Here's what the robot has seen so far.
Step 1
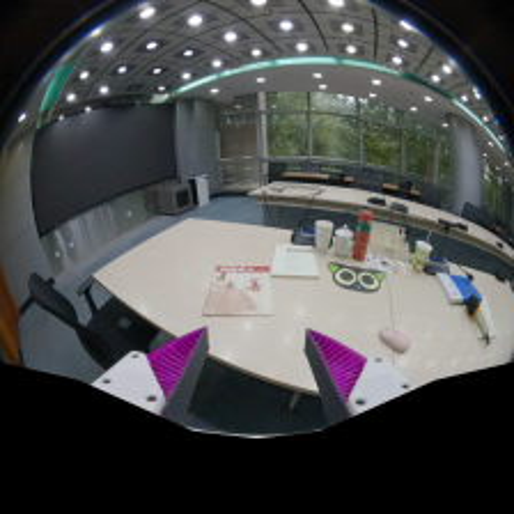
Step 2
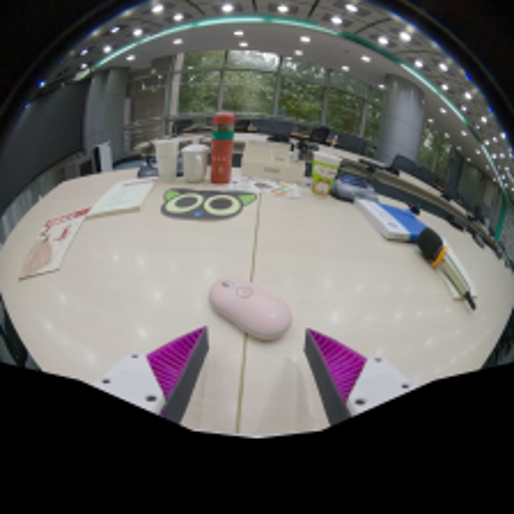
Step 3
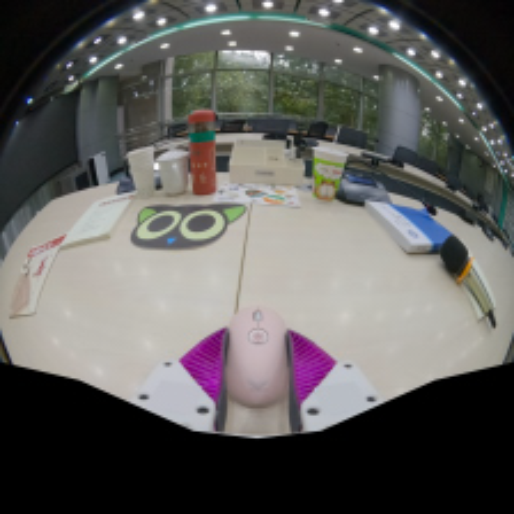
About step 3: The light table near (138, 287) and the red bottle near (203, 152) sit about 0.34 m from each other.
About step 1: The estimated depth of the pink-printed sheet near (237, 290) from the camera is 0.68 m.
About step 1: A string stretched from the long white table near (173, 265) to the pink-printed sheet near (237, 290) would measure 0.36 m.
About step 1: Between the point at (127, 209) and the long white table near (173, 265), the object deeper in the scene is the point at (127, 209).
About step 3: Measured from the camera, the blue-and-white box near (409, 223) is 0.38 m away.
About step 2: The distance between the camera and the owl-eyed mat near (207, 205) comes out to 0.45 m.
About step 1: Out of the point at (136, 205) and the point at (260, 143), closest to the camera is the point at (136, 205).
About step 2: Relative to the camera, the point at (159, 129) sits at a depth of 3.83 m.
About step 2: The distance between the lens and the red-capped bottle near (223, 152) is 0.51 m.
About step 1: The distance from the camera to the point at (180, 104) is 3.49 m.
